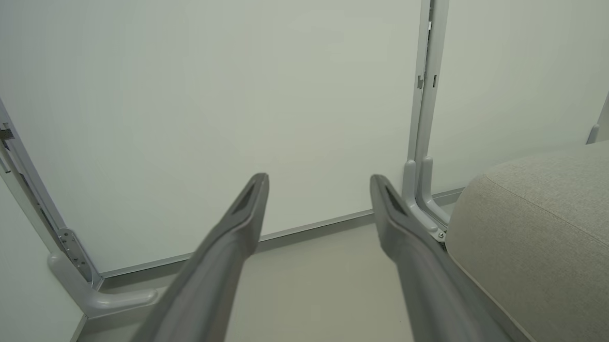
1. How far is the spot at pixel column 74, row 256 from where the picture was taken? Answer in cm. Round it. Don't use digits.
Sixty-two centimetres.
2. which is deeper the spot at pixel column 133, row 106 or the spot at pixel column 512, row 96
The spot at pixel column 512, row 96.
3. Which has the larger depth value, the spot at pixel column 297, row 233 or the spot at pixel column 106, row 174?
The spot at pixel column 297, row 233.
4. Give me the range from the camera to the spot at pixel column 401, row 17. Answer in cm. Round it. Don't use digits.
Sixty-two centimetres.
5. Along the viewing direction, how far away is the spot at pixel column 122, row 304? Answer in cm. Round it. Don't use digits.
Fifty-eight centimetres.
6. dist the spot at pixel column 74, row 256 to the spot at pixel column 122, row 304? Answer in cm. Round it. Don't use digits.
Nineteen centimetres.
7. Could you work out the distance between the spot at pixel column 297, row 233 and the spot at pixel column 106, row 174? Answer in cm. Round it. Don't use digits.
Fifty-six centimetres.
